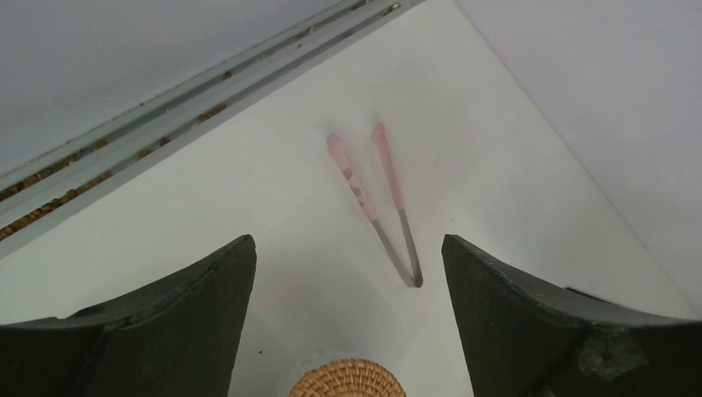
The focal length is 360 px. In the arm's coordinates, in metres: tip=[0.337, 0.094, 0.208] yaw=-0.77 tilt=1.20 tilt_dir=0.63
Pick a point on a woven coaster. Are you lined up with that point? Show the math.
Woven coaster: pixel (352, 376)
Spot straight below the gripper: (266, 276)
Offset right in the picture ≈ 0.046 m
Offset up in the picture ≈ -0.074 m
Picture right, in the arm's axes = (cos(yaw), sin(yaw)) = (cos(-0.77), sin(-0.77)) = (0.718, -0.696)
Picture up, in the arm's axes = (-sin(yaw), cos(yaw)) = (0.696, 0.718)
Move = offset right × picture right + offset up × picture up = 0.046 × (0.718, -0.696) + (-0.074) × (0.696, 0.718) = (-0.018, -0.085) m
New position = tip + move = (0.337, 0.094) + (-0.018, -0.085) = (0.319, 0.009) m
Length of the move = √((-0.018)² + (-0.085)²) = 0.087 m
Lined up (within 0.02 m)? 0.087 ≥ 0.02, so no
